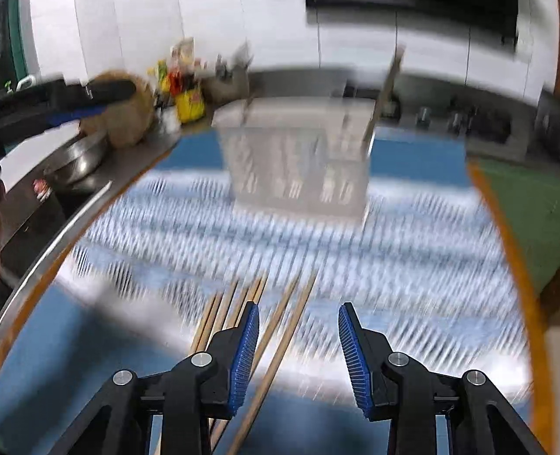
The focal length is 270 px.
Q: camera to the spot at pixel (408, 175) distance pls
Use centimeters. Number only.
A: 42.4
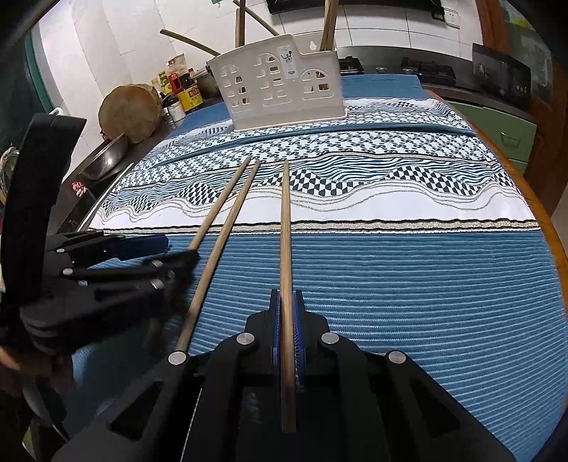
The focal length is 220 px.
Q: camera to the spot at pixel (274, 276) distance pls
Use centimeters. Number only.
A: 14.8
